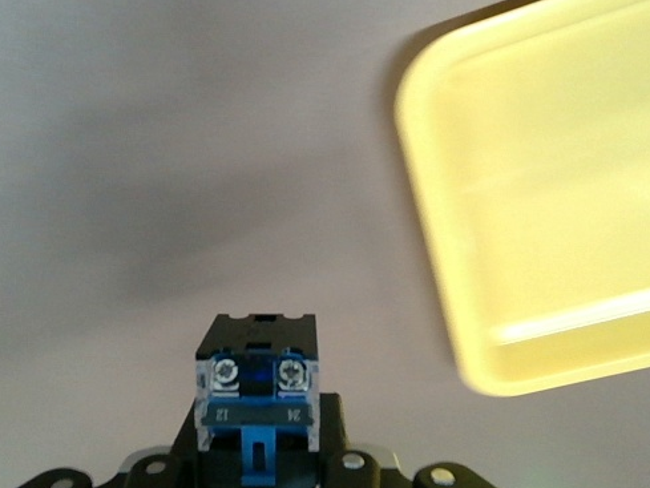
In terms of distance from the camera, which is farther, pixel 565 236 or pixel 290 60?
pixel 565 236

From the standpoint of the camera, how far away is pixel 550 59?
0.884 ft

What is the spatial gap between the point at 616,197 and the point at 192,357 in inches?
12.00

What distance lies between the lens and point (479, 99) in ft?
0.92

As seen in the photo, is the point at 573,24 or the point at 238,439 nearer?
the point at 238,439

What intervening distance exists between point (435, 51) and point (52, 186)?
227 mm

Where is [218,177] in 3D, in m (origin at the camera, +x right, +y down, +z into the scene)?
(-0.062, -0.039, 0.298)

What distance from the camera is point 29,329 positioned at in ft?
1.18

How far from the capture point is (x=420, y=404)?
0.42 metres

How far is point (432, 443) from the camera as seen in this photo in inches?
17.76

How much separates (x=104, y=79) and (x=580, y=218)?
29.1cm

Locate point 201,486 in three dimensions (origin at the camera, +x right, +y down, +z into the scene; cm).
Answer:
(-3.1, 6.0, 12.7)

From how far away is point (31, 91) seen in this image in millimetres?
264

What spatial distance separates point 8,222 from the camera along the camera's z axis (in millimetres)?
308

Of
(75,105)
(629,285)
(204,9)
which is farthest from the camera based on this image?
(629,285)

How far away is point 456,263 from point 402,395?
0.479ft

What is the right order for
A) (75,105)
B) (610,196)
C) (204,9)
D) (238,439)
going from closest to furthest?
1. (238,439)
2. (204,9)
3. (75,105)
4. (610,196)

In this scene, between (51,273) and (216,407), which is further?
(51,273)

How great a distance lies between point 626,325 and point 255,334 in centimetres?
32.9

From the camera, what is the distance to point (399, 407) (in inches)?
16.61

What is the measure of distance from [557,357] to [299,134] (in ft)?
0.80

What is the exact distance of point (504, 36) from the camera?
23.9 centimetres

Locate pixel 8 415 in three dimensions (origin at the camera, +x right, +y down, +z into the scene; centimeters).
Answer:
(-25.9, 14.1, 40.9)
